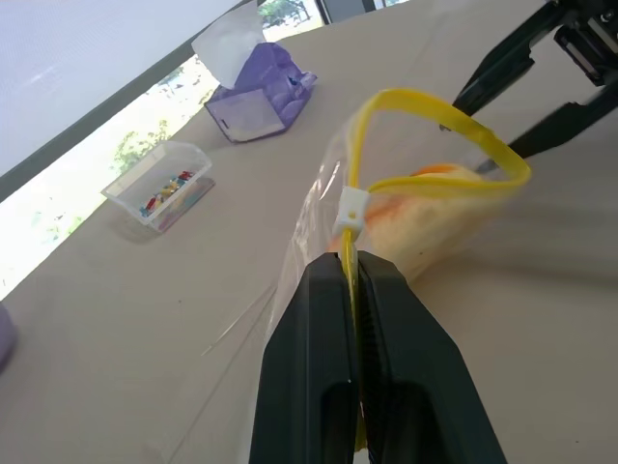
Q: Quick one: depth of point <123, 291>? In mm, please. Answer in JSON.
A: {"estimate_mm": 342}
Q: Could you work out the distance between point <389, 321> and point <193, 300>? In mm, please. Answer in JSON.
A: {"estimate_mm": 247}
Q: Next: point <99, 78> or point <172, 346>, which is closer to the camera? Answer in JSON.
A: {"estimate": "point <172, 346>"}
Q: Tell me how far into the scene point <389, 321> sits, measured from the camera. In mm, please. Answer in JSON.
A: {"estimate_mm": 67}
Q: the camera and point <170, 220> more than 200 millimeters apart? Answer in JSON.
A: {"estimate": true}
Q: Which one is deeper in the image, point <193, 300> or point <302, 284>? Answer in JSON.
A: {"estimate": "point <193, 300>"}
